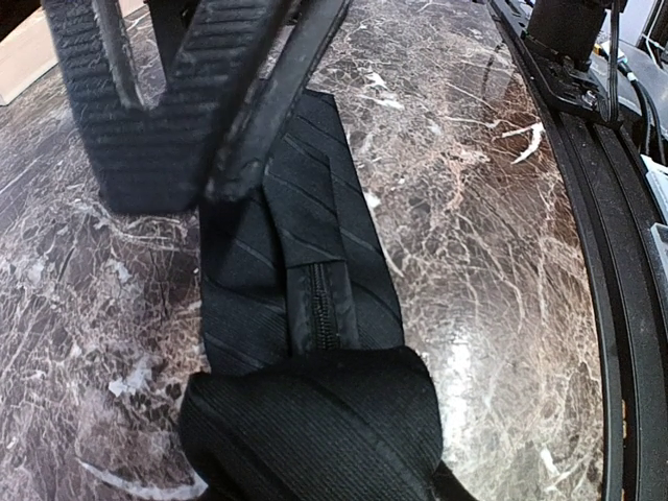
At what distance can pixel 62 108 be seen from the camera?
0.205 m

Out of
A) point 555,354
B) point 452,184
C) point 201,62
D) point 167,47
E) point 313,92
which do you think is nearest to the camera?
point 201,62

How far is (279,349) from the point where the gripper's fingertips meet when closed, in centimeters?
3.3

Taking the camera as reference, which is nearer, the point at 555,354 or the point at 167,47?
the point at 167,47

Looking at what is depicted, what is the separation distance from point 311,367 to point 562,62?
30.8 centimetres

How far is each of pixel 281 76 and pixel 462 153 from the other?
11.5 cm

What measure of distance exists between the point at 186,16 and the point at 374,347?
11.7cm

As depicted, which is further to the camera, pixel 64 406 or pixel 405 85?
pixel 405 85

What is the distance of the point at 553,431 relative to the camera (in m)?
0.095

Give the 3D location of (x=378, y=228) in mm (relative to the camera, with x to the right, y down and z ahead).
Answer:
(21, -10, 141)

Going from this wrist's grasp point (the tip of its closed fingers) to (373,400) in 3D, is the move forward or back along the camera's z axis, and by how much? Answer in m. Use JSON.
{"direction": "back", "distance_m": 0.026}

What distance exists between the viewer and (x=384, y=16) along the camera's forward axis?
0.278 m

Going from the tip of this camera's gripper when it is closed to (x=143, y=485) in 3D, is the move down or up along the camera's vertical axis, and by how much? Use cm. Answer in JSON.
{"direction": "down", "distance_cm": 2.0}

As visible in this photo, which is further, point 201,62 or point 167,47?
point 167,47

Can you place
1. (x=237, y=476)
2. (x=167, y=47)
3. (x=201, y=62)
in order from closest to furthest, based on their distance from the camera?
(x=201, y=62)
(x=237, y=476)
(x=167, y=47)

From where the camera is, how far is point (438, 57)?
0.230 metres

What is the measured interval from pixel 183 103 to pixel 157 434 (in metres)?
0.101

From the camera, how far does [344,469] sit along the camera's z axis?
57 millimetres

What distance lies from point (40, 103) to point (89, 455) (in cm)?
27.9

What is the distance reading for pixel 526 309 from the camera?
12.1cm

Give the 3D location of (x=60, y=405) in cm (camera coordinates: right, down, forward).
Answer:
(-9.7, 5.6, 9.8)

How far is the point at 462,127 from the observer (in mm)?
181

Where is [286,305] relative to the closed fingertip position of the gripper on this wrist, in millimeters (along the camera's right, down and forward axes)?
(-15, -37, 21)

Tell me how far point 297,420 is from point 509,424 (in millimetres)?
79

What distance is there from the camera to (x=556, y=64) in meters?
0.226

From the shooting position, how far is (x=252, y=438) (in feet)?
0.206

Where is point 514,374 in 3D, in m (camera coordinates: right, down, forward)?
(0.065, 0.042, 0.107)
